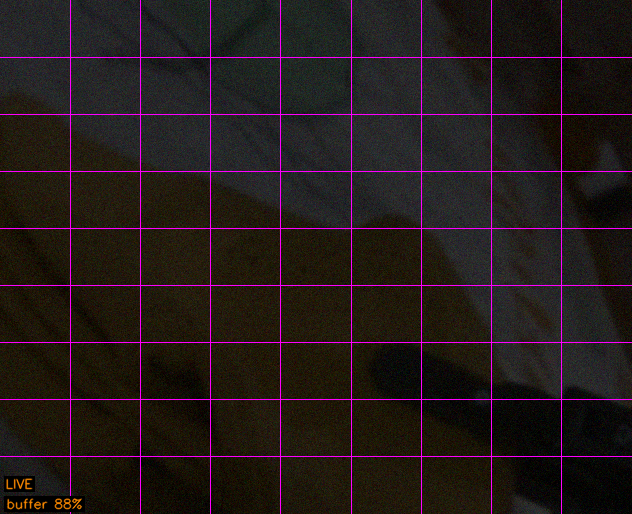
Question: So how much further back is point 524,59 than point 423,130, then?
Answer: 65.6 cm.

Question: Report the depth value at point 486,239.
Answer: 62.1 cm.

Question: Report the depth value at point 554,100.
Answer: 130.6 cm.

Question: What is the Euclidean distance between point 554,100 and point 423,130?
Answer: 83.1 cm.

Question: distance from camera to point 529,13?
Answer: 125.9 cm.

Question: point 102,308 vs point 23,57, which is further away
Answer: Point 23,57.

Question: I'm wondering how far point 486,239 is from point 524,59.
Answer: 78.8 cm.

